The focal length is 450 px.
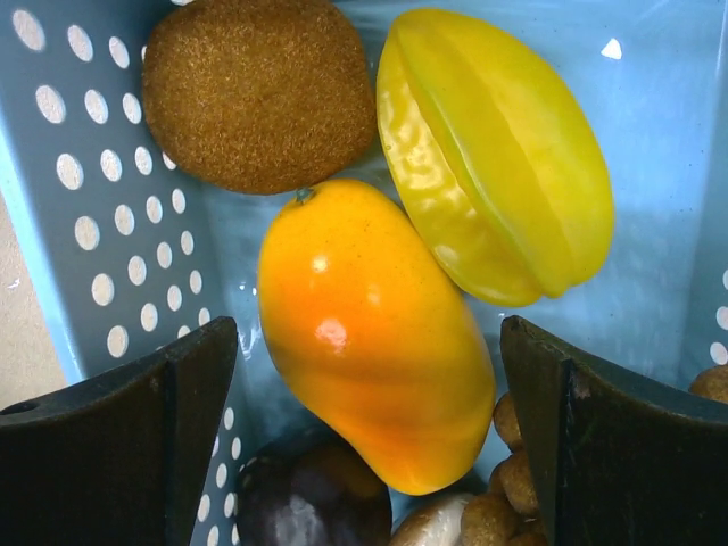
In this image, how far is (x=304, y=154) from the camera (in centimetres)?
12.6

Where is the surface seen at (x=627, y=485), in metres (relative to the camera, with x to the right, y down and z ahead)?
(0.044, 0.036, 0.077)

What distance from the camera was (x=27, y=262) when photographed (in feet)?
0.316

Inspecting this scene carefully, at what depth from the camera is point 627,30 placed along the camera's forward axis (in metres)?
0.149

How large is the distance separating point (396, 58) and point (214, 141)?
55 mm

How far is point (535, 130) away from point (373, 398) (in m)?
0.090

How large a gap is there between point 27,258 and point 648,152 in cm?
19.3

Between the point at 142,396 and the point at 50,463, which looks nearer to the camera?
the point at 50,463

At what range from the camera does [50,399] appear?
8.1cm

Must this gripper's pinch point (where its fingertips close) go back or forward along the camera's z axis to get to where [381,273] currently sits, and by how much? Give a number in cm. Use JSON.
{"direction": "back", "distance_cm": 2.1}

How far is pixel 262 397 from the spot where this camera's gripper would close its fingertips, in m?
0.078

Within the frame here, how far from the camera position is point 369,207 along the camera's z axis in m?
0.131

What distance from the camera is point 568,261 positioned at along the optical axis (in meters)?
0.128

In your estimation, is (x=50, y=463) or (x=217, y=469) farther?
(x=217, y=469)

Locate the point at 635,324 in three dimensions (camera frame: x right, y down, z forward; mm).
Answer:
(109, 19, 183)

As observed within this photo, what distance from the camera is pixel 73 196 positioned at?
4.08 inches

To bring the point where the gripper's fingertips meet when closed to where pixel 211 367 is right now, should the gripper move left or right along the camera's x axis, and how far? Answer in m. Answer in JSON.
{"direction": "left", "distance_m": 0.044}

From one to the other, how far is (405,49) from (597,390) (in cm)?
9.5

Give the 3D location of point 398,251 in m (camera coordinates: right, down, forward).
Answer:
(0.008, -0.008, 0.130)

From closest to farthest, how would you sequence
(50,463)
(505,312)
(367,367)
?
1. (50,463)
2. (367,367)
3. (505,312)

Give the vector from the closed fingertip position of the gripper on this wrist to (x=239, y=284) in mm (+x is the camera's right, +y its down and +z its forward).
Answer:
(-53, -13, 33)

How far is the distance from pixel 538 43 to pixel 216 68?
0.107 meters

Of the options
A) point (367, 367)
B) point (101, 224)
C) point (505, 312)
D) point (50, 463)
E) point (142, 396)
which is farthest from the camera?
point (505, 312)

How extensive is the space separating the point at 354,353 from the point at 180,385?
0.159 ft

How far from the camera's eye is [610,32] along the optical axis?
14.9 cm

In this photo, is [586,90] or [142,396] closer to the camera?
[142,396]

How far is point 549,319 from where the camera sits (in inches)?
7.23
